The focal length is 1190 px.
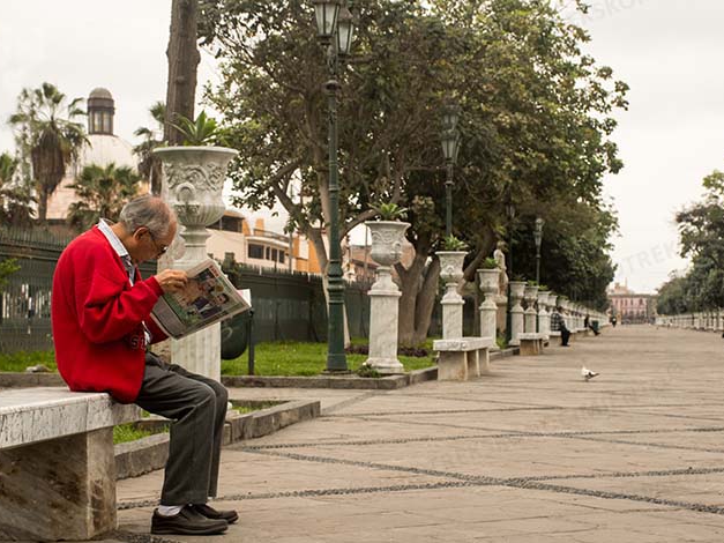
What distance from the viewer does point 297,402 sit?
1159 cm

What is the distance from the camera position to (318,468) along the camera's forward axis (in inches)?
307

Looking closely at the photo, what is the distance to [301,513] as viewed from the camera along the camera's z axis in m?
6.00

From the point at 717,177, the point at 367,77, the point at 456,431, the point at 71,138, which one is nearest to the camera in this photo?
the point at 456,431

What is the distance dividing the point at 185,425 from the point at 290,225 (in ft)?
96.6

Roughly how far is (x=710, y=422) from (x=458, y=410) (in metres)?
2.65

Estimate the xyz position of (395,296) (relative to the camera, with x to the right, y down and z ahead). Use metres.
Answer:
(0.50, 0.37, 17.58)

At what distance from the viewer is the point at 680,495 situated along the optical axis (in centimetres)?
669

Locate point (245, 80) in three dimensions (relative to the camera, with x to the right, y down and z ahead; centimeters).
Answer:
(-292, -478, 2976)

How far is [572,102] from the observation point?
37.0m

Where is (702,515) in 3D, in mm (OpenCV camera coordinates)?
(1720, 1233, 5994)

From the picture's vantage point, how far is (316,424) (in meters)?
11.0

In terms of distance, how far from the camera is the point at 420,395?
15169 mm

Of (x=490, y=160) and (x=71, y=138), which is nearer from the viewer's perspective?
(x=490, y=160)

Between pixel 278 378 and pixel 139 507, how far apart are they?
9971 millimetres

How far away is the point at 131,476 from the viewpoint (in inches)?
289

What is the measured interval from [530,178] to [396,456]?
25.9 meters

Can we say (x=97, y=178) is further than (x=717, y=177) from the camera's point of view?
No

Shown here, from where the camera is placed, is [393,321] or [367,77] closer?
[393,321]

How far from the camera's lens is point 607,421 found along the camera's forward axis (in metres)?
11.6

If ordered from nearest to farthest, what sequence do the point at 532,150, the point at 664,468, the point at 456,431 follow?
the point at 664,468, the point at 456,431, the point at 532,150

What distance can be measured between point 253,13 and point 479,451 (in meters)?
20.3

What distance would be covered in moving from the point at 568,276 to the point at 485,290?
2913cm
